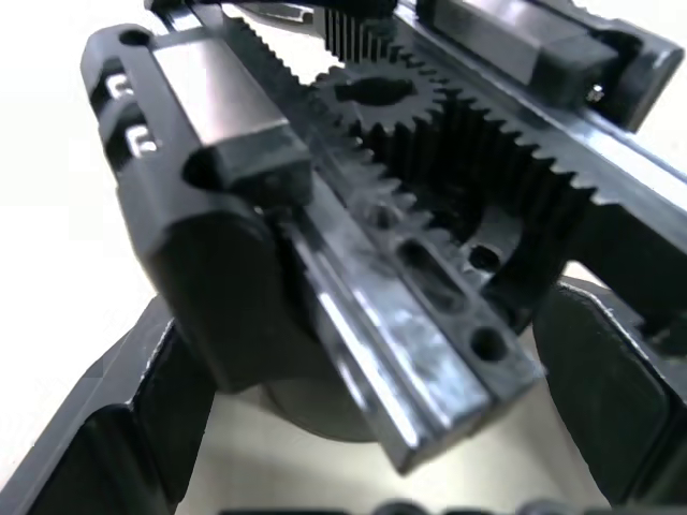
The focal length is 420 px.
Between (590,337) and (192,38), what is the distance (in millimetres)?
80

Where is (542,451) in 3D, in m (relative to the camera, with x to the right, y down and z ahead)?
(0.041, 0.040, 0.085)

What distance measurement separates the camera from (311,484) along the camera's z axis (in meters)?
0.082

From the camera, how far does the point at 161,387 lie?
0.065 m

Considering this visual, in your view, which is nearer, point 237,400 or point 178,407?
point 178,407

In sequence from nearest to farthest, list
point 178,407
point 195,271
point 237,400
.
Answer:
point 195,271
point 178,407
point 237,400

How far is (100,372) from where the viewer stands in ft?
0.204

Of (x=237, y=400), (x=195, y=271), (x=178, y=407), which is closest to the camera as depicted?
(x=195, y=271)

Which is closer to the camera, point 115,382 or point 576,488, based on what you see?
point 115,382

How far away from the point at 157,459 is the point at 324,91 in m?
0.060

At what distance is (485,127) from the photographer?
56 millimetres

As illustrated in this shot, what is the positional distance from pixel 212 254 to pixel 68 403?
0.033 meters

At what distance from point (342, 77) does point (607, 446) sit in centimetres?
7.2

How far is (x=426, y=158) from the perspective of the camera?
0.062 metres

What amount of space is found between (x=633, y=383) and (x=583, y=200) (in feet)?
0.102

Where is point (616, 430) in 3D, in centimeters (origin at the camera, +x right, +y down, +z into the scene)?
(4.4, 2.8, 6.5)

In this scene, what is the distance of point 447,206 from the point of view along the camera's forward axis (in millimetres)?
65

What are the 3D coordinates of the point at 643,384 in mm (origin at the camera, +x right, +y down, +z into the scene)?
(44, 19, 60)

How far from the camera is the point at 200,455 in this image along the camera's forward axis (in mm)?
84

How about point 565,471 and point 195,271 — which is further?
point 565,471

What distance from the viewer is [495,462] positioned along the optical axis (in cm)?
8.4

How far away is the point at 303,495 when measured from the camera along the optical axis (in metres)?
0.080

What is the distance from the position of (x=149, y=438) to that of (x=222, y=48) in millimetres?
58
